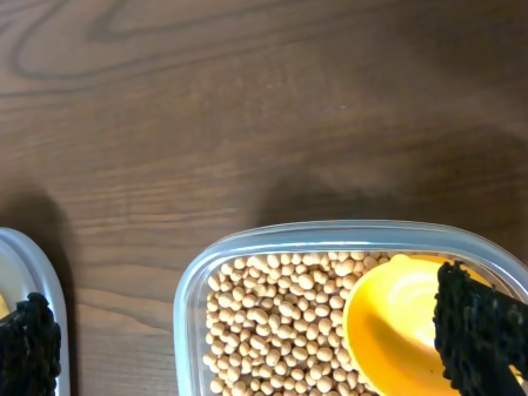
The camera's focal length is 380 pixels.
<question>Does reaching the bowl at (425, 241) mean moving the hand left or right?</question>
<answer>Right</answer>
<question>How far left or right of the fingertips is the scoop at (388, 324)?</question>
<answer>Right by 2.8 inches</answer>
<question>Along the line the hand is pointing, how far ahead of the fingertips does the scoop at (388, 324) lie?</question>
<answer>2.4 inches</answer>
